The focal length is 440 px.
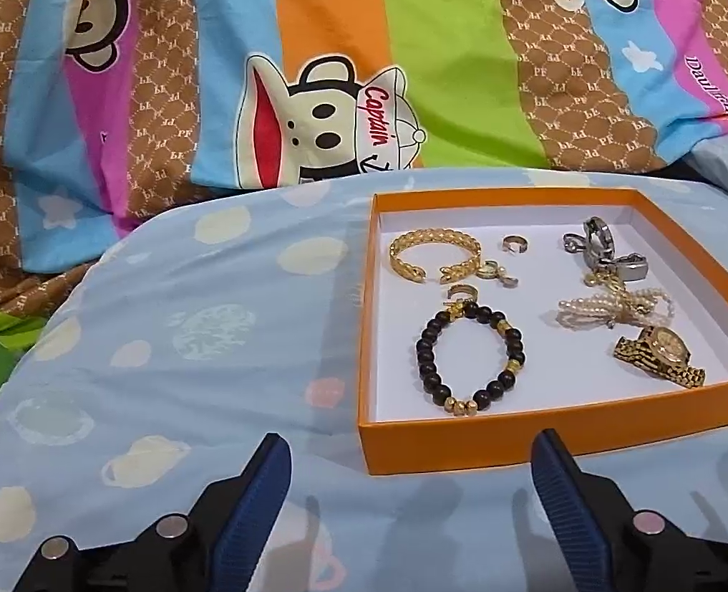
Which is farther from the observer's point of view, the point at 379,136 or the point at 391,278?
the point at 379,136

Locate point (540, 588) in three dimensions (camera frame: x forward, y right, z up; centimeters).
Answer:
(11.2, 5.6, -9.5)

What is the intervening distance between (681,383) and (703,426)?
0.031 meters

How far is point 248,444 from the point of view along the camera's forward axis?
0.180 m

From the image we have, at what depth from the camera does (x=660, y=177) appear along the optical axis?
0.421m

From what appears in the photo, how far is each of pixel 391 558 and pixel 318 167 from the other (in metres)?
0.410

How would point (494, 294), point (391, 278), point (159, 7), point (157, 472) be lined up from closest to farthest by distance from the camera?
point (157, 472)
point (494, 294)
point (391, 278)
point (159, 7)

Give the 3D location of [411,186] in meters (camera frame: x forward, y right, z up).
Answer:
(0.391, 0.042, 0.100)

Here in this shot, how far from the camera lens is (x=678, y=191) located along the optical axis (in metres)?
0.361

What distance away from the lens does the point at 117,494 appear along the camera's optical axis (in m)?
0.160

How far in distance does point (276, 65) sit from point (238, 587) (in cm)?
49.1

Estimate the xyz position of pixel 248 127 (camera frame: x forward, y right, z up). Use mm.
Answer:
(473, -136, 195)

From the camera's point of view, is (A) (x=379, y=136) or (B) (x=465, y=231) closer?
(B) (x=465, y=231)

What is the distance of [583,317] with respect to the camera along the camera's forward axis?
220 millimetres

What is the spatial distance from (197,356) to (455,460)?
0.496 ft

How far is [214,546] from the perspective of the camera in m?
0.068

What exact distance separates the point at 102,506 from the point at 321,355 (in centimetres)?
13.2

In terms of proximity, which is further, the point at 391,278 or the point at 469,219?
the point at 469,219

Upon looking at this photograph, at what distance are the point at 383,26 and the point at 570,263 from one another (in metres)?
0.377

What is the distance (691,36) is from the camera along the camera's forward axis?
46.4 cm

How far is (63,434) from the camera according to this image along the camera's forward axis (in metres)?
0.190

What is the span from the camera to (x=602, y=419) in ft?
0.451

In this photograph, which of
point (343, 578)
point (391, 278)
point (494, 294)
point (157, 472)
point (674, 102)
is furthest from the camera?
point (674, 102)
